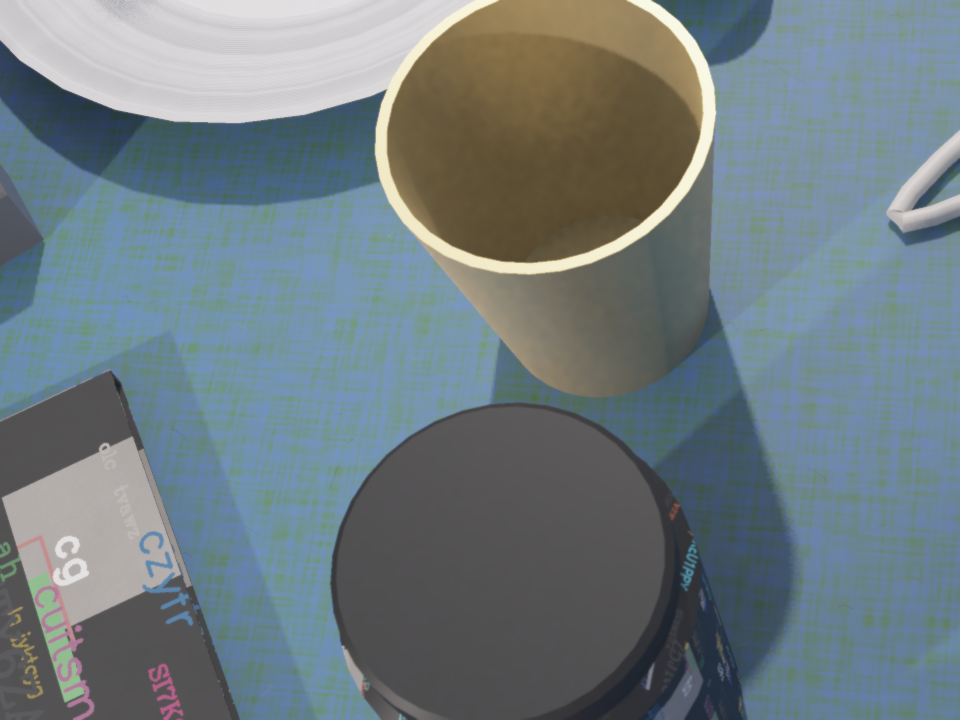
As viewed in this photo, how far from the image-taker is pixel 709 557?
1.925 feet

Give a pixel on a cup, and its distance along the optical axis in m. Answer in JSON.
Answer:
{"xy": [562, 179], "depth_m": 0.623}

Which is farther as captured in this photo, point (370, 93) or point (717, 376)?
point (370, 93)

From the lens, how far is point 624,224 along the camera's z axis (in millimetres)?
637

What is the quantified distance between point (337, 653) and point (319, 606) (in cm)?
1.6

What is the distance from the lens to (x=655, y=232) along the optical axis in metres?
0.521

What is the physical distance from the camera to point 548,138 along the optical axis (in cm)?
60.7

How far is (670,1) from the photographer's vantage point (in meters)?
0.675

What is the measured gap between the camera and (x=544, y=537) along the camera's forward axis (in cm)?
46.2

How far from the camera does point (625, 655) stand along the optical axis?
0.446 m

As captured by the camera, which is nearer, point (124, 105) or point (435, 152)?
point (435, 152)

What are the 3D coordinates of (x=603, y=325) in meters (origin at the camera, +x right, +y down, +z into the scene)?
(0.034, -0.009, 0.559)

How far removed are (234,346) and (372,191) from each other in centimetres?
6.9

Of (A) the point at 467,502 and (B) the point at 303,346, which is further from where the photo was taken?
(B) the point at 303,346

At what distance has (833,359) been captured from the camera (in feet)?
1.987

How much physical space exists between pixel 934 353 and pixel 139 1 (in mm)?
306

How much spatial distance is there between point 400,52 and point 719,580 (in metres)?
0.207

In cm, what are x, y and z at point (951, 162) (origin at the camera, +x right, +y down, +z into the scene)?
(14.4, -6.0, 62.2)
